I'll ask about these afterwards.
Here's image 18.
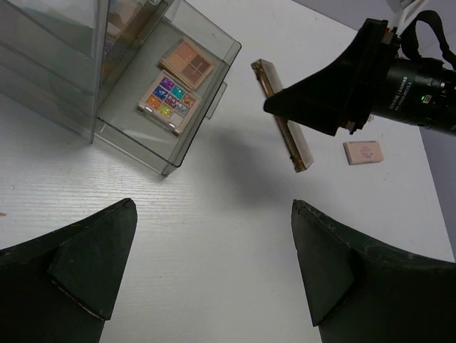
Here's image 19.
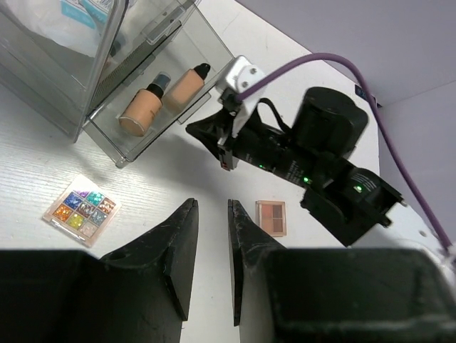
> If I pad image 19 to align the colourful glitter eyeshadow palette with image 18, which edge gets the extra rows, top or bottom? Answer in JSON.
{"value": "bottom"}
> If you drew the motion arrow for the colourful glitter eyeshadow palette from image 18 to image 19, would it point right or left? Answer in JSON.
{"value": "left"}
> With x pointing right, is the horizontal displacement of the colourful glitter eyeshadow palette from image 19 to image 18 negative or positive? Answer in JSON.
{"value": "positive"}
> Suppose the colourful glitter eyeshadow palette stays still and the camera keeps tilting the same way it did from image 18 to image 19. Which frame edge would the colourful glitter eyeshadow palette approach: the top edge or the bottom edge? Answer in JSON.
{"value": "the bottom edge"}
